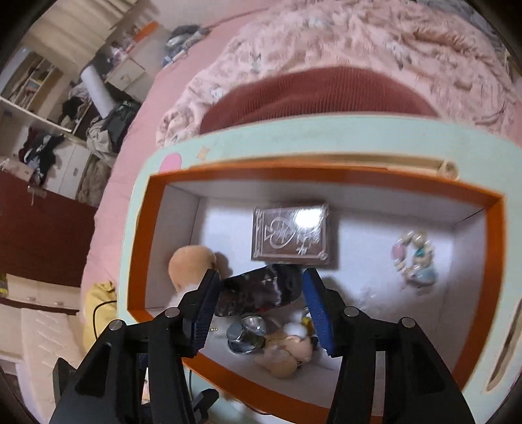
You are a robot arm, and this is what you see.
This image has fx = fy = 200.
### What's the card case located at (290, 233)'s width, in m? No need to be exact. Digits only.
0.04

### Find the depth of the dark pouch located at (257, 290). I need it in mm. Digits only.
126

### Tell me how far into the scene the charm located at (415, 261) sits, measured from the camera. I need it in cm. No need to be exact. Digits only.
11

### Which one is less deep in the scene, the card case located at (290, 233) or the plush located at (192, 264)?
card case

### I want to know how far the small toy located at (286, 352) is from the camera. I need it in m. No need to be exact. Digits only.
0.10

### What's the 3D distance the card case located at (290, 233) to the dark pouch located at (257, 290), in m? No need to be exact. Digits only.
0.05

